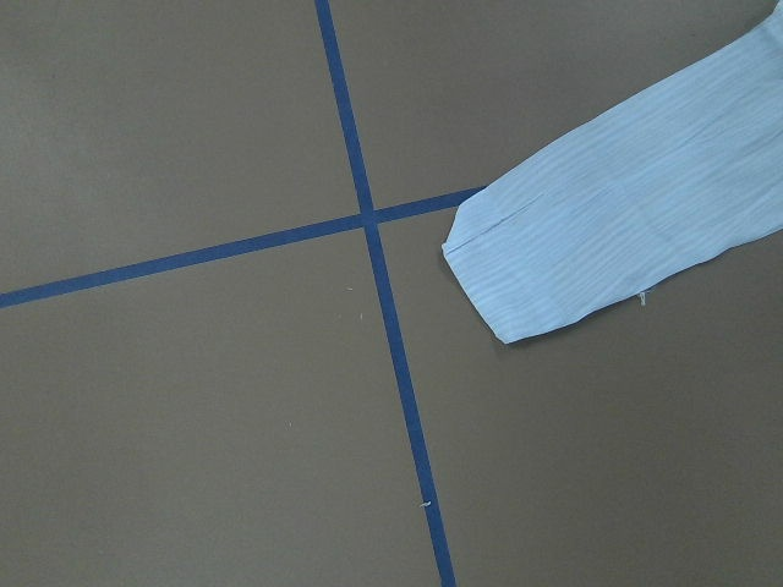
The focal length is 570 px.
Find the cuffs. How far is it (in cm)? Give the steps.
Location: (526, 270)
Edges: (603, 113), (696, 264)
Apparent span = √((696 - 603)² + (264 - 113)²) = 177 px
Physical span ≈ 12.5 cm
Depth = focal length × physical span / apparent span = 570 × 12.5 / 177 = 40.3 cm
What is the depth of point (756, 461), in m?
0.385
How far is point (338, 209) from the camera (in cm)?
41.0
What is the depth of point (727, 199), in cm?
39.7
